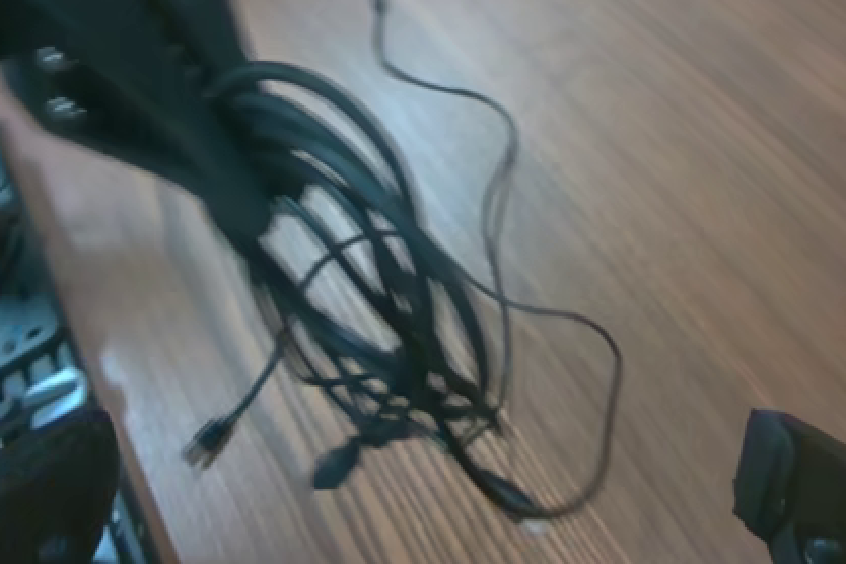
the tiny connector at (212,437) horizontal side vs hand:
left
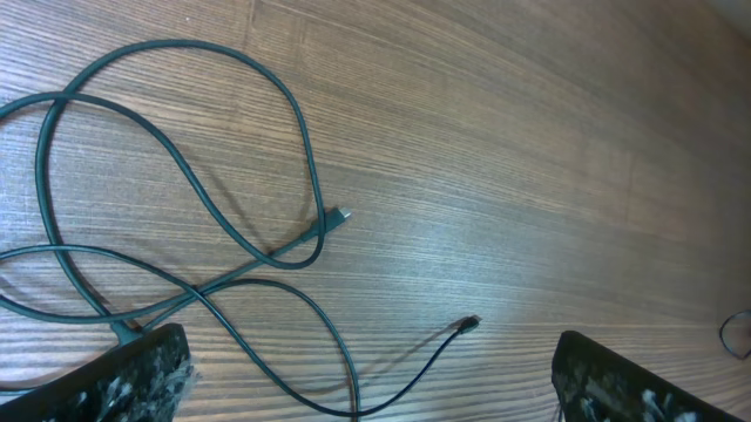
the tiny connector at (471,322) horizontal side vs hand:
right
